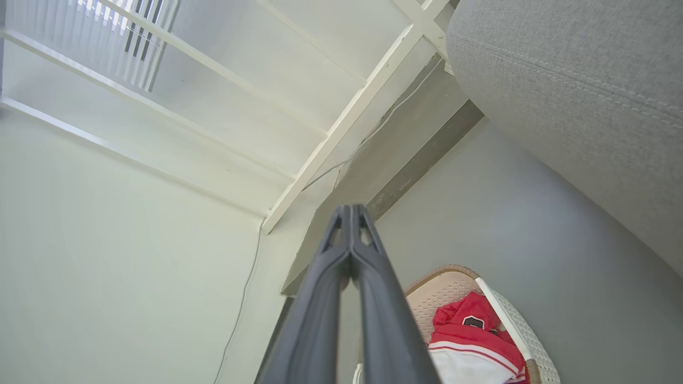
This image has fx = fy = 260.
estimated depth of the spot at (546, 268) = 41 cm
nearer to lens (the basket at (443, 293) / the spot at (502, 40)) = The spot at (502, 40)
estimated 3D distance, the spot at (502, 40) to the basket at (443, 293) = 37 cm
depth difference (the spot at (441, 214) farther than the spot at (571, 87)) = 44 cm
line length the spot at (119, 88) to the spot at (441, 214) = 88 cm
camera depth of the spot at (110, 163) = 77 cm
depth diff the spot at (430, 58) - the spot at (119, 88) = 22 cm
point-to-point distance the spot at (430, 58)–the spot at (110, 163) = 107 cm
